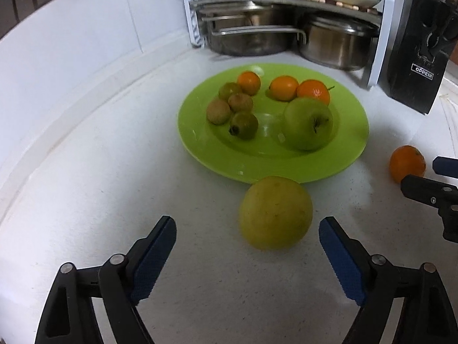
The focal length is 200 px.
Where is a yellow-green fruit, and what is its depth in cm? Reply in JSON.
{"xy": [275, 217], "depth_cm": 11.6}
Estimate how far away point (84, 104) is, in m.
0.273
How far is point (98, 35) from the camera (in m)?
0.239
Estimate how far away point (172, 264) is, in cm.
13.7
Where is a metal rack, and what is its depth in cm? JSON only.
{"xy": [283, 0], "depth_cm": 24.0}
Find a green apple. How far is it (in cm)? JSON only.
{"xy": [308, 127], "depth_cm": 16.6}
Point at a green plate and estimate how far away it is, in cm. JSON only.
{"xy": [348, 125], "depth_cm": 20.5}
